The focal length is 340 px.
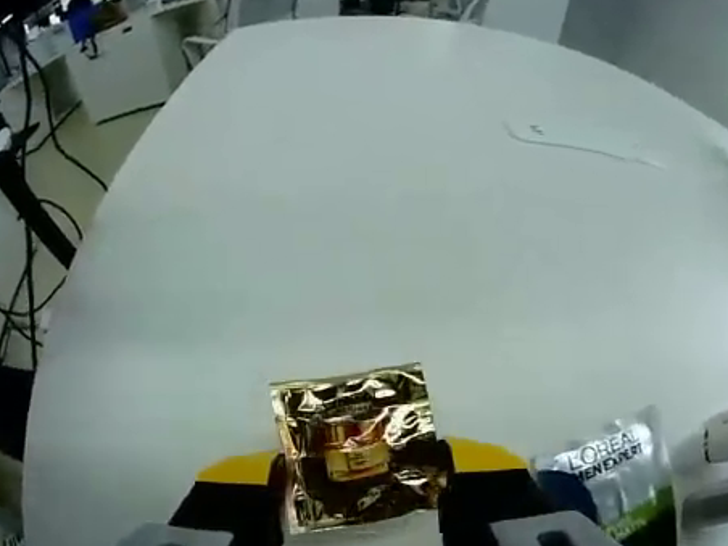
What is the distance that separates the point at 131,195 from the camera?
11.07 inches

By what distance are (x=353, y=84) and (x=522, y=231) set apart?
0.964 feet

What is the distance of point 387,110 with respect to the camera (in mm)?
354

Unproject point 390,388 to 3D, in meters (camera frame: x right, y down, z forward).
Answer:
(0.011, 0.046, 0.129)

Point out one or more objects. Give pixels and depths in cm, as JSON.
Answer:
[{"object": "worktop", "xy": [382, 192], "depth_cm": 27.1}, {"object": "gold foil sachet", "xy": [355, 445], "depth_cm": 11.7}]

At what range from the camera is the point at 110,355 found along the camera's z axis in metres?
0.186

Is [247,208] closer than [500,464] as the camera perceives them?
No

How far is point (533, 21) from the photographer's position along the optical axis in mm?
1888

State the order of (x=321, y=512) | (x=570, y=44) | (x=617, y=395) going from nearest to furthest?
(x=321, y=512)
(x=617, y=395)
(x=570, y=44)

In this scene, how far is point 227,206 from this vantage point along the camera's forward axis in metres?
0.264

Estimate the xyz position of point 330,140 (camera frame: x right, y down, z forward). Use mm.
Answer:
(-32, -130, 316)

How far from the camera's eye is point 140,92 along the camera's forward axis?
174.3cm

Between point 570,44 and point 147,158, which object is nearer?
point 147,158

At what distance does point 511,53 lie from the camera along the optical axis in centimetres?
54.8

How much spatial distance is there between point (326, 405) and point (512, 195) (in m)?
0.241

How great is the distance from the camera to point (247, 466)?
8.5cm

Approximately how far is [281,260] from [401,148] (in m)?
0.162

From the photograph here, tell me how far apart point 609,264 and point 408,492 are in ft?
0.808
